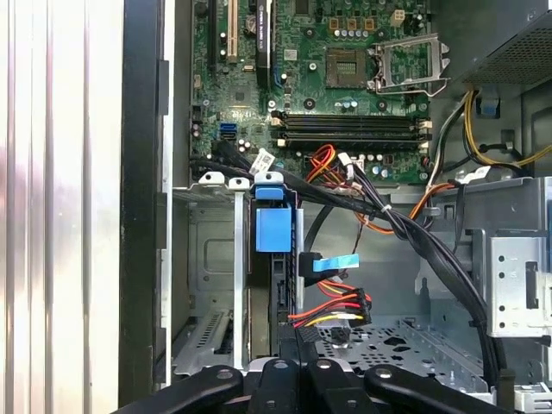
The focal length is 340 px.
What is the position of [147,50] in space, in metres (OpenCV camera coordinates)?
(-0.071, -0.089, 0.189)

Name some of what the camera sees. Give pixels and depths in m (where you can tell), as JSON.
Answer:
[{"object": "black connector", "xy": [297, 321]}, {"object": "blue flat connector", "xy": [333, 263], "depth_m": 0.192}]

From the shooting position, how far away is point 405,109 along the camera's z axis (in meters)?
0.353

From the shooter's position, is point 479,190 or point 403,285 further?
point 403,285

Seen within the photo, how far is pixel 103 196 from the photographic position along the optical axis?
0.361m

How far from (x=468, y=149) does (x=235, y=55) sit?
24.8cm

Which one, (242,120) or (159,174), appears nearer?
(159,174)

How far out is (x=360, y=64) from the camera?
352mm

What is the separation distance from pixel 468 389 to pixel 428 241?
0.101 metres

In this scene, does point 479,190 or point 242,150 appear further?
point 242,150

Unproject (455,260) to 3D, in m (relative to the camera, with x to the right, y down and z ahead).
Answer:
(0.139, 0.038, 0.260)

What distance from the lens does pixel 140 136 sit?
0.188 metres

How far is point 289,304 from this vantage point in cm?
21.4

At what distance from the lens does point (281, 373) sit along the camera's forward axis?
0.110m

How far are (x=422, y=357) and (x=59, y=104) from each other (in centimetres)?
42.8

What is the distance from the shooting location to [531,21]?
0.754 ft

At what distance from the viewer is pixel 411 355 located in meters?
0.281

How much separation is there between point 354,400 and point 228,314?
0.260 metres
